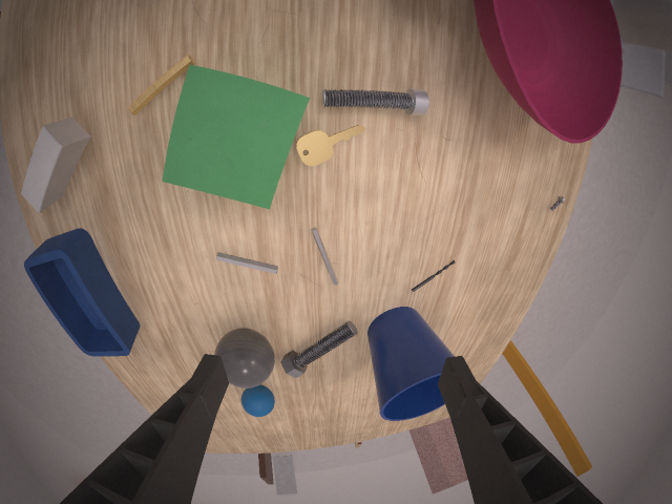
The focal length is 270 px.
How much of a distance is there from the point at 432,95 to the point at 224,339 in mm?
257

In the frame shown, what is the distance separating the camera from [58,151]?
3.91 inches

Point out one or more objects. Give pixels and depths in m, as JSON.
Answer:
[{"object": "cube", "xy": [232, 135], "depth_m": 0.109}, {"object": "key", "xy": [322, 144], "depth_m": 0.170}, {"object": "cup", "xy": [406, 363], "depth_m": 0.206}, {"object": "ball", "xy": [246, 357], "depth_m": 0.206}, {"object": "bolt", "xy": [317, 350], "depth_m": 0.257}]

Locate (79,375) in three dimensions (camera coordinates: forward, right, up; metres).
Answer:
(1.372, -2.104, -1.011)

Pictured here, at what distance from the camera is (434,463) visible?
1.830 m

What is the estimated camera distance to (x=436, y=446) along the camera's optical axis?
1839 millimetres

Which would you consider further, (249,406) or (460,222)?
(249,406)

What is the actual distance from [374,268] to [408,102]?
0.457 feet

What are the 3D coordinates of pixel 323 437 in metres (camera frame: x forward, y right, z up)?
(0.443, -0.023, -0.356)

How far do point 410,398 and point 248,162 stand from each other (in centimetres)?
26.1

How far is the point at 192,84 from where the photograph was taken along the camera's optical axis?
92 mm

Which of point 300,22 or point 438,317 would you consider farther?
point 438,317

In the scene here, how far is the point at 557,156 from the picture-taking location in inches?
8.23

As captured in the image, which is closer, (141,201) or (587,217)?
(141,201)

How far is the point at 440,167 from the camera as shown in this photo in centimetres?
19.7

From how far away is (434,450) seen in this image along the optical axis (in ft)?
6.095

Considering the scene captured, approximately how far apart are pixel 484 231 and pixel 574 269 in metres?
2.481

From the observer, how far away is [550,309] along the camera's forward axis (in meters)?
1.992
